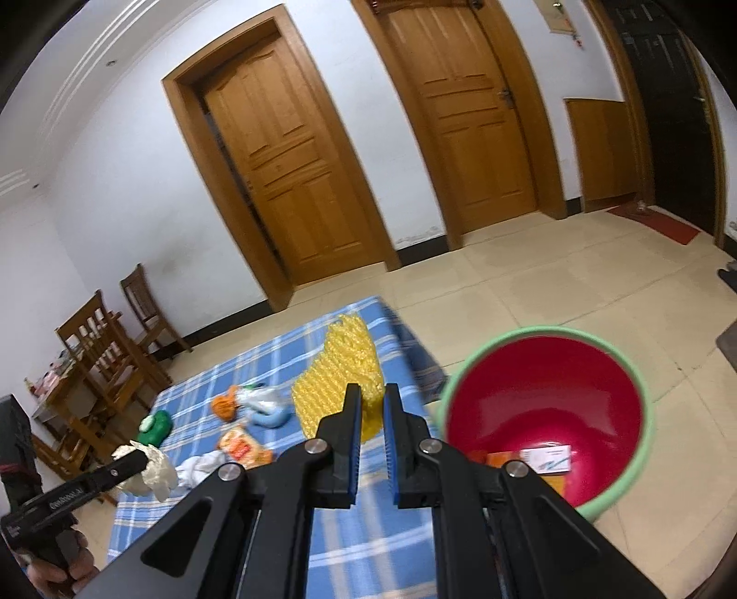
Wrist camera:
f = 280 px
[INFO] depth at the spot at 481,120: 1.50m
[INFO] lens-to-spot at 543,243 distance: 1.46m
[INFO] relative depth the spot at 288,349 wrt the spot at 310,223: -1.51m
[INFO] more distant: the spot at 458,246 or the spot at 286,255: the spot at 286,255
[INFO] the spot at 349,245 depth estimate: 2.03m
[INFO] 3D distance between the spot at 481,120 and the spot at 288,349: 2.00m
